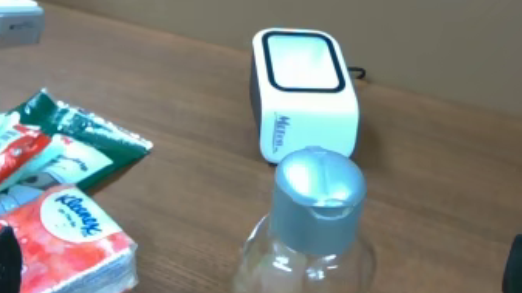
Suppose the white box-shaped barcode scanner is dragged straight away from the red-and-white packet at pixel (76, 247). Which way does it move in the camera's view, left or right?
right
Which side of the image has the red-and-white packet at pixel (76, 247) in it, right or left?
left
By the rule that equal-sized things look smaller with distance, which of two equal-sized objects at these positions would seem largest, the silver cap at pixel (321, 188) or the white box-shaped barcode scanner?
the silver cap
